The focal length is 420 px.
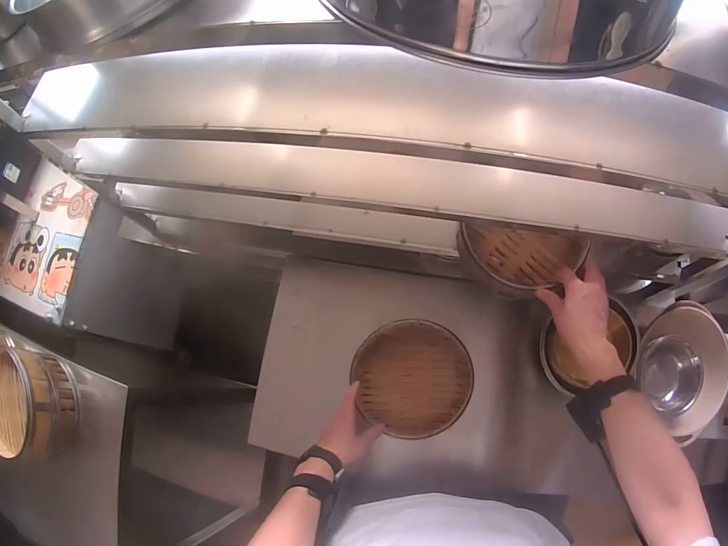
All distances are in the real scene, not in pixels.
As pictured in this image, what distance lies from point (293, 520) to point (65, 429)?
0.49 metres

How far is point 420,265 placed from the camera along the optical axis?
0.87 metres

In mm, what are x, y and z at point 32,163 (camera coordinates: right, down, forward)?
(-1099, -320, 1011)

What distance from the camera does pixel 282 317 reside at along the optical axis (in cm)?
83.8

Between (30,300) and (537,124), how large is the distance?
127.2 cm

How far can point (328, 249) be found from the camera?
87.6 cm

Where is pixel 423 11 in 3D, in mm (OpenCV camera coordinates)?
(41, -187, 255)

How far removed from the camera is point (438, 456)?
1.19m

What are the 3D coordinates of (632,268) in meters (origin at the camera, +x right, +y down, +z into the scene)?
(0.495, 0.002, 0.660)

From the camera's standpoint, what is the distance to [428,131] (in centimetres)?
38.6

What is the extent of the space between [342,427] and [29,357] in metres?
0.60

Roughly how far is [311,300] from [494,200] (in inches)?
17.44

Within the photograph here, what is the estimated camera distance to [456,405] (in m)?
0.72

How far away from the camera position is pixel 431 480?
1.25 metres

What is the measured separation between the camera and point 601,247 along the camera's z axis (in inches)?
25.12

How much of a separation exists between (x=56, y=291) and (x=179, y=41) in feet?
2.35

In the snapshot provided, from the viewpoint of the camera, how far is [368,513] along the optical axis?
525 millimetres
